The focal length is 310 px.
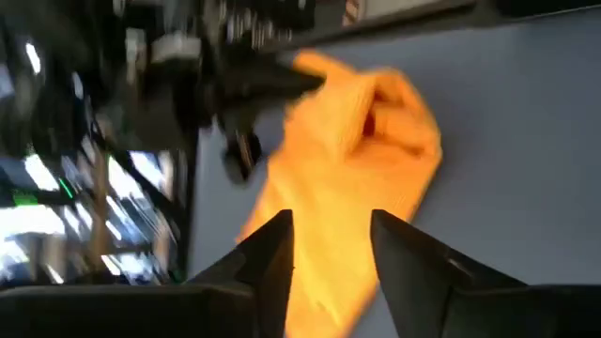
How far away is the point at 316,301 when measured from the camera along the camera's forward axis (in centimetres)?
24.4

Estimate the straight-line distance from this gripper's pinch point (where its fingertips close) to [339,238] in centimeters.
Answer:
12.4

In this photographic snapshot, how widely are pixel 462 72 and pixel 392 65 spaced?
49mm

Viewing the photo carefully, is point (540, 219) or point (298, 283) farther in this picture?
point (298, 283)

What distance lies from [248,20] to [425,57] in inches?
5.83

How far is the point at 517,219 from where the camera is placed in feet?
0.467

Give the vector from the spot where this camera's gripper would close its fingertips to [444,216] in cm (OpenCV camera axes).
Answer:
(7.0, 0.6, 6.1)

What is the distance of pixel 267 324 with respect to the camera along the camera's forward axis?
67mm

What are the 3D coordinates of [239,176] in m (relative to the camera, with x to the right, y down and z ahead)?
(-0.063, 0.005, 0.302)

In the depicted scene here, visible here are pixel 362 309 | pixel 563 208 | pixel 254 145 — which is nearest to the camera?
pixel 563 208

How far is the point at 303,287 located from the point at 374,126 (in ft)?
0.480

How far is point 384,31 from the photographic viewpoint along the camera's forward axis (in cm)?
20.7

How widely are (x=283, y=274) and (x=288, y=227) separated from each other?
1.3 cm

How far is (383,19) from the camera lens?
8.18 inches

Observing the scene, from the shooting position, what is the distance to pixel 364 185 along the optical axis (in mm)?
209

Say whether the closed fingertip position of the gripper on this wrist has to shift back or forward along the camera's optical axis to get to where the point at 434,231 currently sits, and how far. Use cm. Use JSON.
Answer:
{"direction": "forward", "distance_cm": 6.6}

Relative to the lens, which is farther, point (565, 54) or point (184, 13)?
point (184, 13)

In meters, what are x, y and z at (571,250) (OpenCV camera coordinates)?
(0.113, 0.033, 0.127)

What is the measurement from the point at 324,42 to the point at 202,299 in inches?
10.01

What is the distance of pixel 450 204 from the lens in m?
0.168

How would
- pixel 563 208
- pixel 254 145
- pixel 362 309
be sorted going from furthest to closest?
pixel 254 145 → pixel 362 309 → pixel 563 208

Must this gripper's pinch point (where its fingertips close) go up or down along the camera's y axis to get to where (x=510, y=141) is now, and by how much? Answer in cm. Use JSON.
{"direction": "up", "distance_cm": 3.4}

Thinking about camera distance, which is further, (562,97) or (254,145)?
(254,145)

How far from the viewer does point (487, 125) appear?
15.4cm

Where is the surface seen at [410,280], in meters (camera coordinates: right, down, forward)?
(0.026, 0.026, 0.073)

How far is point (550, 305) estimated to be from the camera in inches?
1.44
